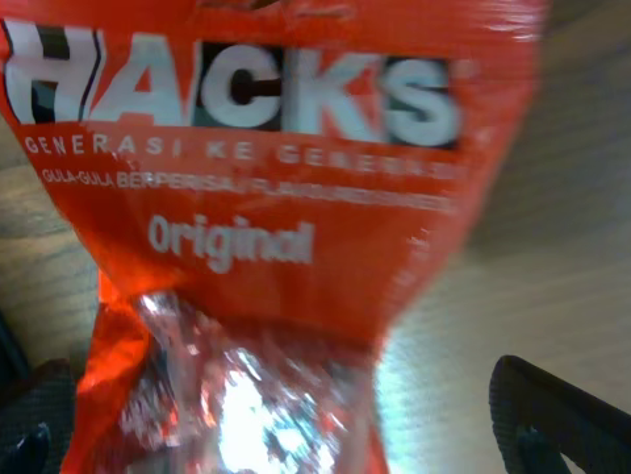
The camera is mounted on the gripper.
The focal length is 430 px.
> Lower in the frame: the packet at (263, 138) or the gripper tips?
The gripper tips.
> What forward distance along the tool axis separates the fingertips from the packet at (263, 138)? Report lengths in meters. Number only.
0.008
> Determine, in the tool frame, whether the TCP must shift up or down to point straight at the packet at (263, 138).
up
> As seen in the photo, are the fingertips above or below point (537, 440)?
Above.
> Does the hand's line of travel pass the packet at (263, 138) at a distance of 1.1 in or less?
No.
